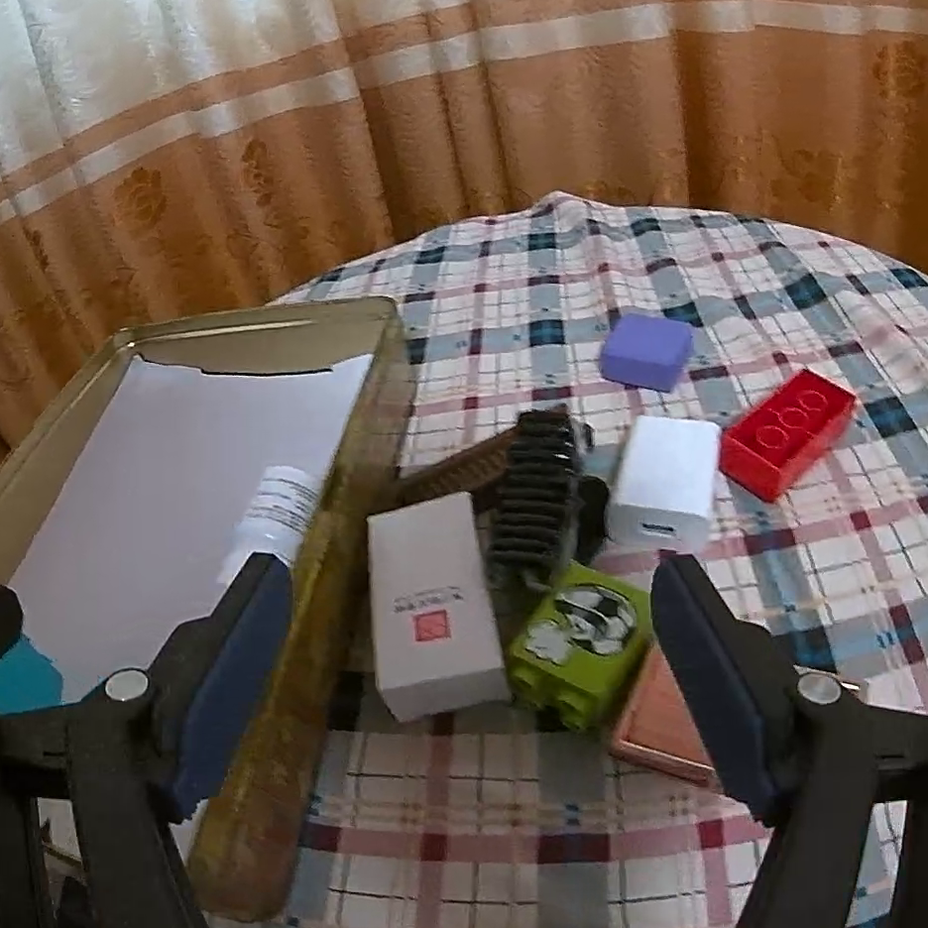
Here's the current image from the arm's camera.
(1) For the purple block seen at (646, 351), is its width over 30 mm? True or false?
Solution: true
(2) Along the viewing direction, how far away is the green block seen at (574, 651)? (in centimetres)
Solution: about 16.5 cm
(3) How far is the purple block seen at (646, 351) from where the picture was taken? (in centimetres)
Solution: about 29.0 cm
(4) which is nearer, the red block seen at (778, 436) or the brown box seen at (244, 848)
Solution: the brown box
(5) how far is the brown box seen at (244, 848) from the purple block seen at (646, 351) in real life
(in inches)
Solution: about 10.4 in
